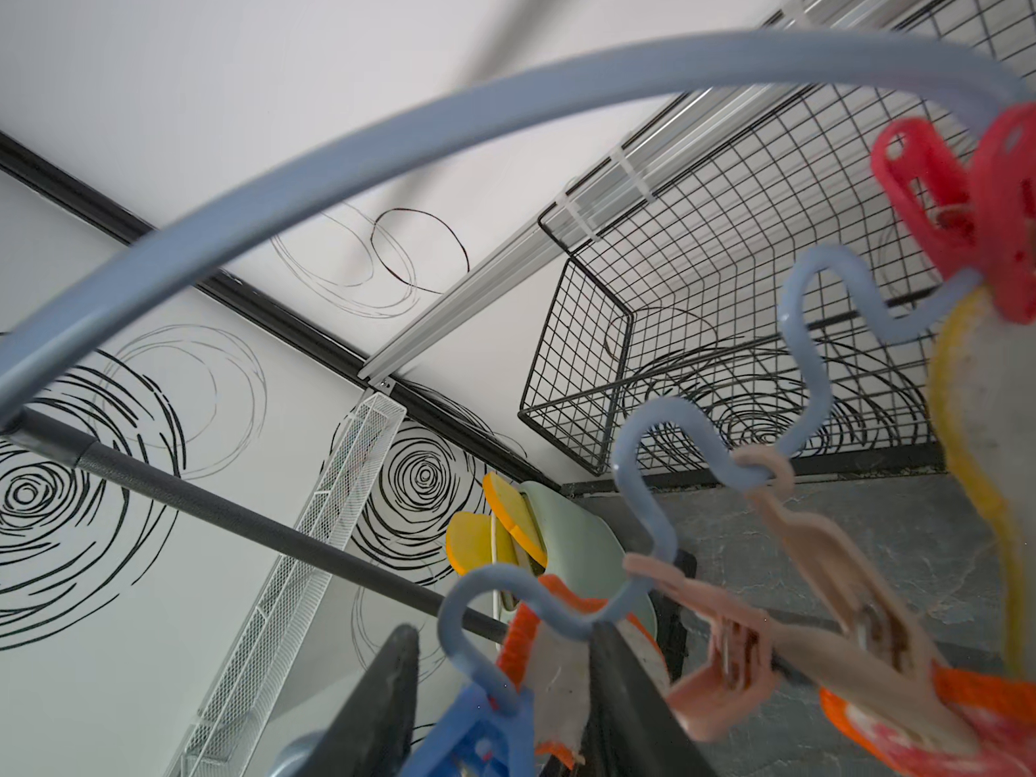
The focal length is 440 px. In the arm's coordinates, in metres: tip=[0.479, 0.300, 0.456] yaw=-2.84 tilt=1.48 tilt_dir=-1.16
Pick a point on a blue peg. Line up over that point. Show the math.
Blue peg: at (479, 732)
Going straight down, the gripper lands at: (506, 632)
Error right in the image ≈ -0.014 m
Error up in the image ≈ -0.014 m
Image right, in the arm's axes = (cos(yaw), sin(yaw)) = (cos(-2.84), sin(-2.84)) = (-0.955, -0.297)
Image up, in the arm's axes = (-sin(yaw), cos(yaw)) = (0.297, -0.955)
Move = error right × image right + error up × image up = -0.014 × (-0.955, -0.297) + (-0.014) × (0.297, -0.955) = (0.009, 0.018) m
Goal = tip + move = (0.479, 0.300) + (0.009, 0.018) = (0.488, 0.318) m
Distance to move = √(0.009² + 0.018²) = 0.02012 m
Lined up before the move (within 0.02 m)? 0.02012 ≥ 0.02, so no
